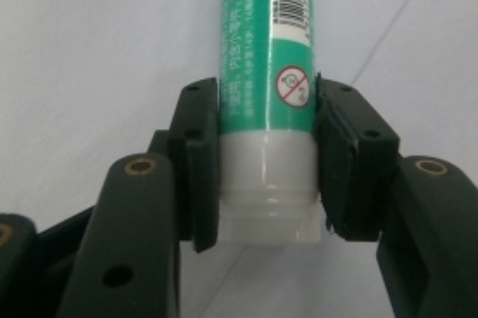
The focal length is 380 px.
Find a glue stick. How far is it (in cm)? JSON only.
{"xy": [268, 187], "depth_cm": 8.4}
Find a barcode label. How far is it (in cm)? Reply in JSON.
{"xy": [292, 2], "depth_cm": 9.1}
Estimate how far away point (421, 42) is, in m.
0.124
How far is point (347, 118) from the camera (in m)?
0.080
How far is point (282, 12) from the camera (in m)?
0.089
